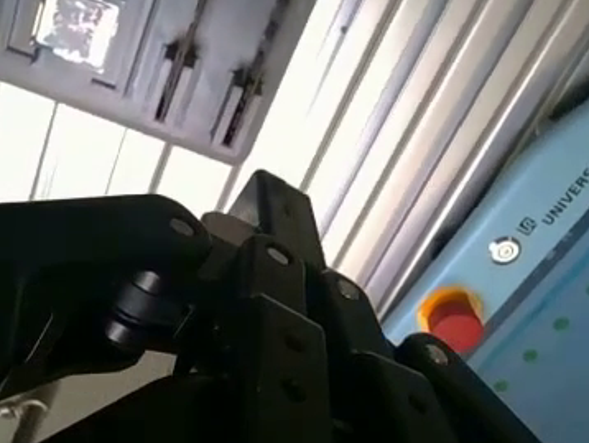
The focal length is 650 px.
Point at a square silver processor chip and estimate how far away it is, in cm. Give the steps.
Position in the image: (76, 27)
Edges: (40, 9), (114, 37)
Span in the image = √((114 − 40)² + (37 − 9)²) = 79 px
Physical span ≈ 3.6 cm
Distance from the camera = focal length × physical span ÷ span in the image = 650 × 3.6 ÷ 79 = 29.6 cm
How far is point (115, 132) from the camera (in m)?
0.354
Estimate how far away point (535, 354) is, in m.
0.392
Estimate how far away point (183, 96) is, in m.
0.334
